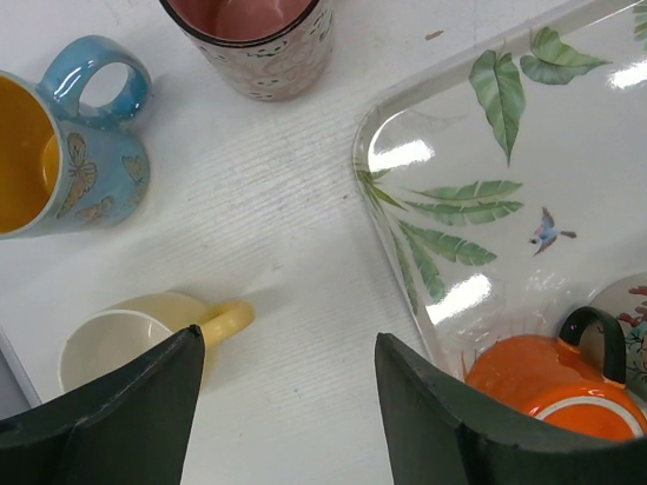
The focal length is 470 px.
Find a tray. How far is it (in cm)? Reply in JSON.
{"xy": [517, 170], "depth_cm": 31.8}
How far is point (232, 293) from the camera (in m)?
0.353
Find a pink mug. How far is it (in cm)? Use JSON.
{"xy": [269, 46], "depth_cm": 21.6}
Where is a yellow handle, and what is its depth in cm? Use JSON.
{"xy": [226, 318], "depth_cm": 26.4}
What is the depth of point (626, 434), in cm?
25.8
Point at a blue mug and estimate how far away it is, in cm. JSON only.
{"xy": [27, 161], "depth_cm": 30.7}
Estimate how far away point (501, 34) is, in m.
0.310
